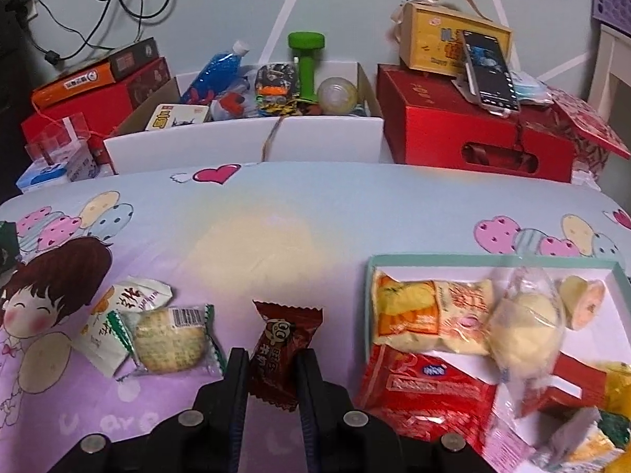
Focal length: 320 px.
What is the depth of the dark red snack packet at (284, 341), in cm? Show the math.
Real size ~ 3.9 cm
Opposite edges: (276, 405), (289, 307)
Size in the image = sqrt((289 - 276)**2 + (405 - 307)**2) = 99 px
Distance from the camera = focal length * real size / size in the image = 320 * 3.9 / 99 = 12.6 cm
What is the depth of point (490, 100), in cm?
33.7
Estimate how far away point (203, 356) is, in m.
0.221
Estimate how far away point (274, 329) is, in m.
0.120
